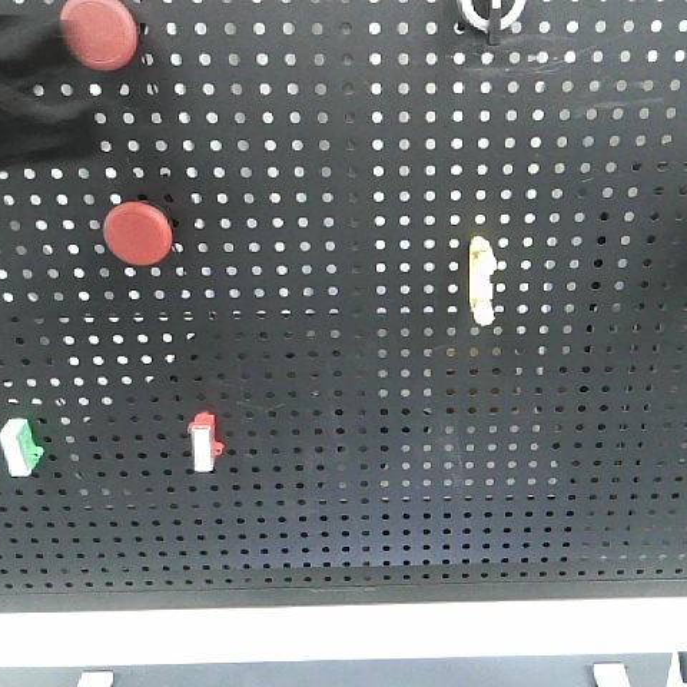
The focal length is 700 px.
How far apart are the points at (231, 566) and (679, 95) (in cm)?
46.9
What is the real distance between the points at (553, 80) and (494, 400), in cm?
21.5
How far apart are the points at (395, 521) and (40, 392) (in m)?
0.272
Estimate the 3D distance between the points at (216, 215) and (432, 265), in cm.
13.8
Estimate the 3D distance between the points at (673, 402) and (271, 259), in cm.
30.0
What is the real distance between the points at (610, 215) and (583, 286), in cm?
4.9
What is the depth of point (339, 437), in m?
0.511
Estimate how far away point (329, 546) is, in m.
0.554
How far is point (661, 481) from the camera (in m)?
0.536
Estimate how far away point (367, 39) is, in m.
0.394
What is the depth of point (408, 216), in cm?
43.9
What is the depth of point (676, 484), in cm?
53.7
